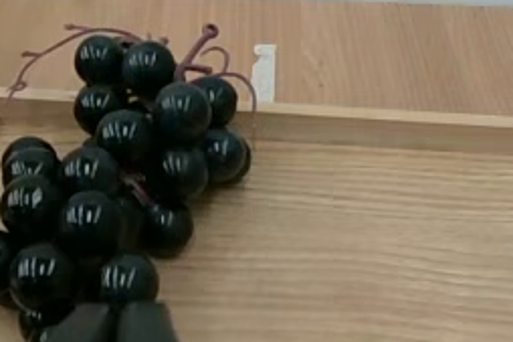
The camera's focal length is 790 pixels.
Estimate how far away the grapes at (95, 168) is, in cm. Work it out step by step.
True size ~ 1.9 cm
Endpoints: (61, 168), (120, 168)
Size in pixels = 120 - 61 = 59 px
Depth = focal length * true size / size in pixels = 790 * 1.9 / 59 = 25.4 cm
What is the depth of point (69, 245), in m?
0.24
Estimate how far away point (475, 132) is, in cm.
33.2
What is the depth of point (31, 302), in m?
0.23
